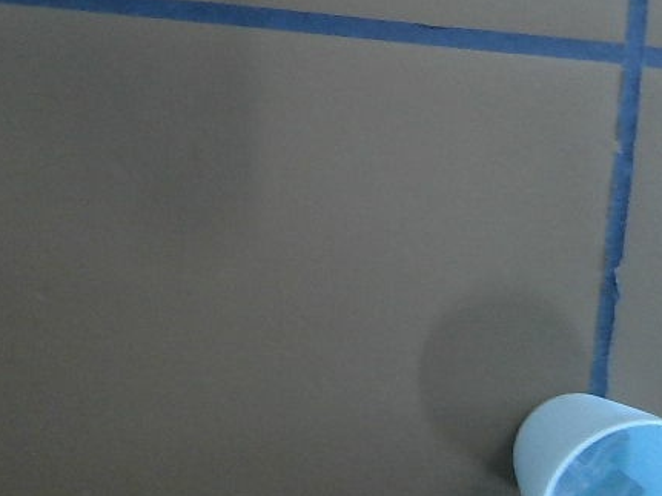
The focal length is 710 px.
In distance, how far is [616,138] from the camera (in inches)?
12.84

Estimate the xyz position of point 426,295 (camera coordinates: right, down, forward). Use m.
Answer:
(0.044, 0.022, 0.331)

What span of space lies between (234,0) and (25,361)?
18.9 centimetres

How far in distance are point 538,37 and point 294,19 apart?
0.375 ft

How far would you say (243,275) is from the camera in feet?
1.09

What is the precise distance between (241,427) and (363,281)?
0.09 metres

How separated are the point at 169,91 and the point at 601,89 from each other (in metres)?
0.20

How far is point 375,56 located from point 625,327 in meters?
0.17

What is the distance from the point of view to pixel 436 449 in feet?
1.10

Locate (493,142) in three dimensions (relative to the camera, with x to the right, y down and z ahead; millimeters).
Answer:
(76, -49, 327)

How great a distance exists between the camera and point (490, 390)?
1.092 ft

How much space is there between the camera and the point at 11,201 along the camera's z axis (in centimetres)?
33.2

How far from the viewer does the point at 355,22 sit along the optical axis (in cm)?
32.6

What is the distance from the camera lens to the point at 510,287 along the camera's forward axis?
0.33 metres

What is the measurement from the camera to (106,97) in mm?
329

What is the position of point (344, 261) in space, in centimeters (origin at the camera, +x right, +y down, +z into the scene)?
(0.6, 0.6, 33.1)

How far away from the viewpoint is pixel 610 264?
1.080 ft

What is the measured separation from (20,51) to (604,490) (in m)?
0.33
